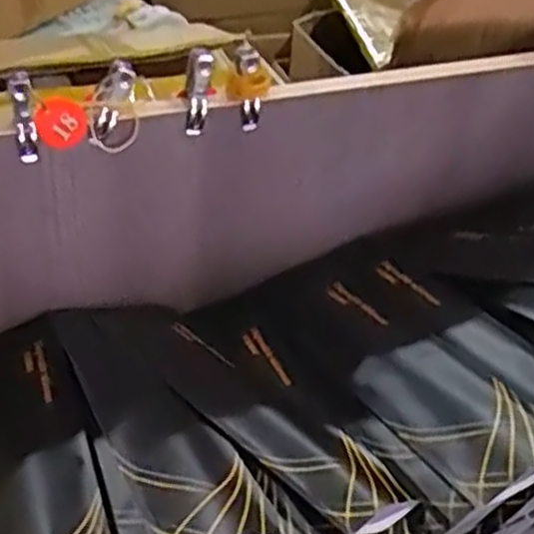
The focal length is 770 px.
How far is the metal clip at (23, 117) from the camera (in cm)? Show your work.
Edge pixels: (17, 71), (31, 163)
Real size ≈ 6.3 cm
Size in the image = √((31 - 17)² + (163 - 71)²) = 93 px
Distance = focal length · real size / size in the image = 770 · 6.3 / 93 = 52.2 cm
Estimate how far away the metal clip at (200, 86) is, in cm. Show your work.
Edge pixels: (202, 47), (194, 136)
Real size ≈ 6.4 cm
Size in the image = √((202 - 194)² + (136 - 47)²) = 89 px
Distance = focal length · real size / size in the image = 770 · 6.4 / 89 = 55.4 cm
